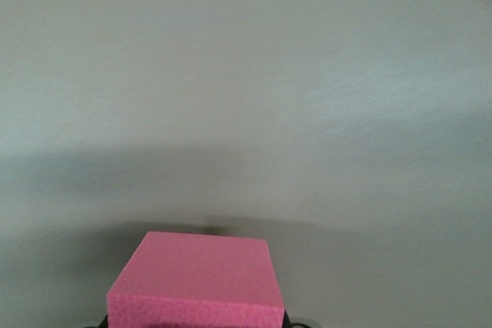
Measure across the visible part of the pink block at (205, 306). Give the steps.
Actual span ≈ 5.9 cm
Opposite edges: (107, 306), (283, 306)
Span in the image = 283 − 107 = 176 px
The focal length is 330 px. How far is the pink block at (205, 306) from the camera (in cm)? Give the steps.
Depth = focal length × actual span ÷ span in the image = 330 × 5.9 ÷ 176 = 11.1 cm
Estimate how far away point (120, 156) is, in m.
0.211
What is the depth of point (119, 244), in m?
0.218
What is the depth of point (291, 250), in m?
0.211
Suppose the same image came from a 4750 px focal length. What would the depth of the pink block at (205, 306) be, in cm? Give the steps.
Depth = focal length × actual span ÷ span in the image = 4750 × 5.9 ÷ 176 = 159.2 cm
